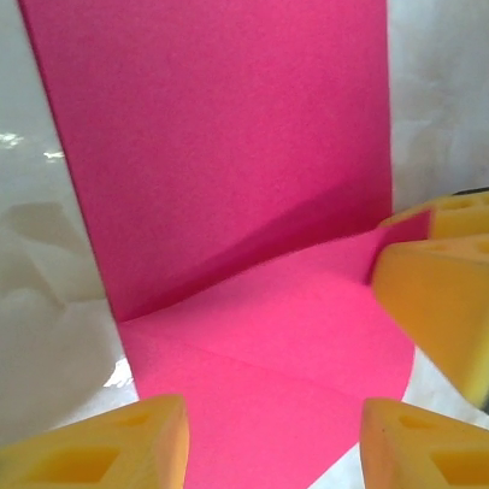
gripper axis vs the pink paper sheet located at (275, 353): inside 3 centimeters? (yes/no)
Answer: Yes.
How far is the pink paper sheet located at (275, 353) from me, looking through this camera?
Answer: 13.3 centimeters.
